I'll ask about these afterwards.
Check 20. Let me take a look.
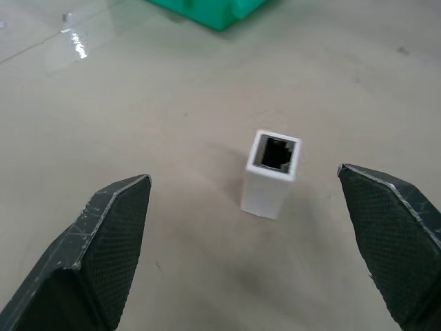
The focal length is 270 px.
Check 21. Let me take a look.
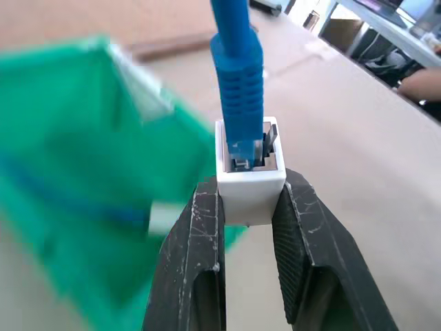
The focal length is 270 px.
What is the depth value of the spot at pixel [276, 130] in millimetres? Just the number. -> 79
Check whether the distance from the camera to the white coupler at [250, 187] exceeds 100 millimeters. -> Nope
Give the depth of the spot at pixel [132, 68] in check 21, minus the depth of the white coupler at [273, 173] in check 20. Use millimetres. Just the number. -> 113
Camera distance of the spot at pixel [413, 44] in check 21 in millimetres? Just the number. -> 1082
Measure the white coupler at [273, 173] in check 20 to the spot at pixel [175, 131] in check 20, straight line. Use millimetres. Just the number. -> 72
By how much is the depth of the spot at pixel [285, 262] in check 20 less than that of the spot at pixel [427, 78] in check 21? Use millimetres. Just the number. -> 734
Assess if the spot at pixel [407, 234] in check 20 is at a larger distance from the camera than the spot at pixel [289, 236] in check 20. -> Nope
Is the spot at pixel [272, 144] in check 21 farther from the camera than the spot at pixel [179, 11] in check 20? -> Nope
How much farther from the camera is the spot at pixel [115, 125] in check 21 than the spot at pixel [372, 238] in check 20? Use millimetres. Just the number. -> 157
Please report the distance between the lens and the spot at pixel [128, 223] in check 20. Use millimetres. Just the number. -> 78
